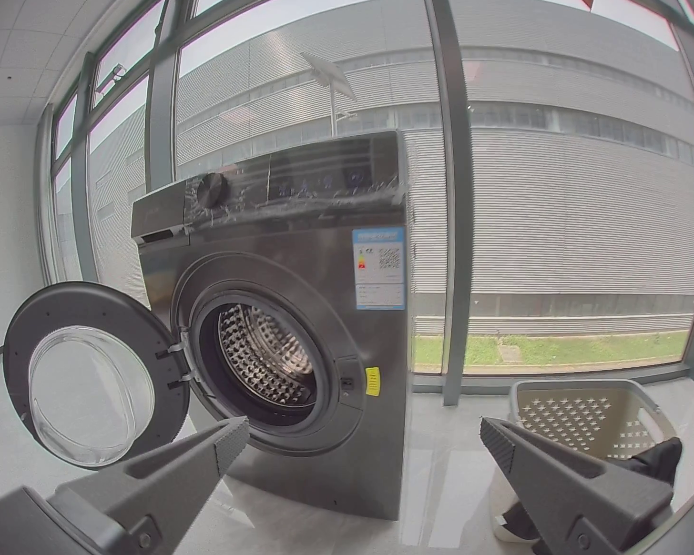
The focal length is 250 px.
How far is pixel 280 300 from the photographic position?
0.381 metres

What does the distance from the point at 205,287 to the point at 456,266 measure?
2.328 ft

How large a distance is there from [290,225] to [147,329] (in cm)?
38.2

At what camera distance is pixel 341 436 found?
414mm

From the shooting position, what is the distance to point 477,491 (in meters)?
0.494

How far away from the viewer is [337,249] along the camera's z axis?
1.087 ft

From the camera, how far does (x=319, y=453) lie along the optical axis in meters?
0.441

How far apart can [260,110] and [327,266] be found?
1061mm

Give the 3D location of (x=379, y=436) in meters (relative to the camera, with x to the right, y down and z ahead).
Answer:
(0.056, 0.281, 0.386)

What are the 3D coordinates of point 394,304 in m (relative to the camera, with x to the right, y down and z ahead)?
(0.064, 0.036, 0.327)

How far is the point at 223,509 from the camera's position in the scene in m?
0.490

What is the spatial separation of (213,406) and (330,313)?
42.2cm

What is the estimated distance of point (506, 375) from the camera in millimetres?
926

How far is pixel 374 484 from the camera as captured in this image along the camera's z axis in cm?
42.3

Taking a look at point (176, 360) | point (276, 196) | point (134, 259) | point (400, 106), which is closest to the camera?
point (276, 196)

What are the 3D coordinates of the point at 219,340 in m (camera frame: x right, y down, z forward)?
(-0.305, 0.146, 0.542)

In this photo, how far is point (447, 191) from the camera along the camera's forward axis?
2.685ft

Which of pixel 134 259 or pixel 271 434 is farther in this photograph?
pixel 134 259

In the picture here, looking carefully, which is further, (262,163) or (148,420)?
(148,420)

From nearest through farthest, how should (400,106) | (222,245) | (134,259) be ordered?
(222,245)
(400,106)
(134,259)

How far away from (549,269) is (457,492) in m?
0.858

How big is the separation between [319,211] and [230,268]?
18.8 centimetres

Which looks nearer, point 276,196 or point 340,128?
point 276,196
